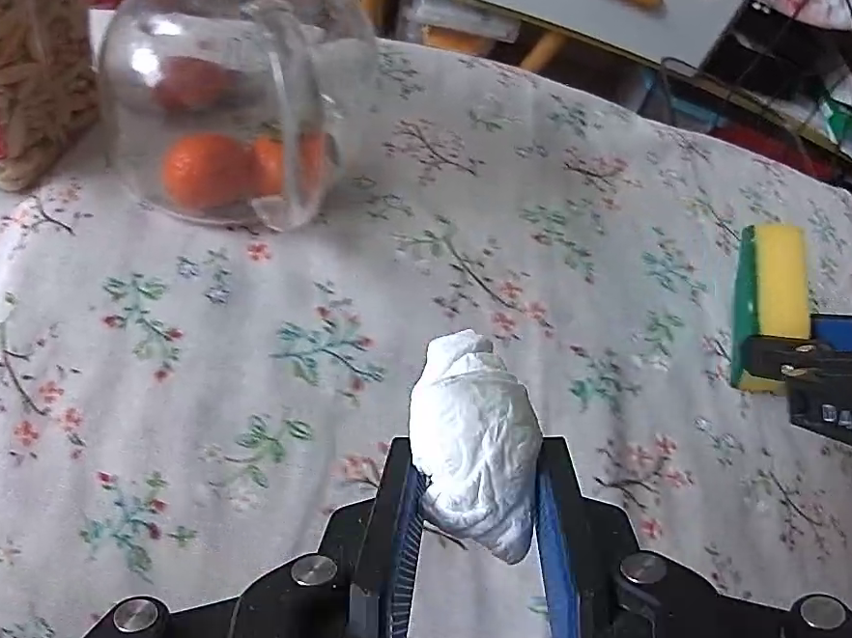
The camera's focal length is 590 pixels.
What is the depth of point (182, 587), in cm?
17.3
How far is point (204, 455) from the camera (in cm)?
20.4
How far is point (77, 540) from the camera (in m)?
0.166
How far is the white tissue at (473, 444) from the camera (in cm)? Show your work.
Actual span ~ 2.6 cm
Opposite edges: (409, 437), (538, 452)
Apparent span = sqrt((538 - 409)**2 + (452 - 437)**2) = 130 px
Distance = focal length * actual span / apparent span = 590 * 2.6 / 130 = 11.8 cm
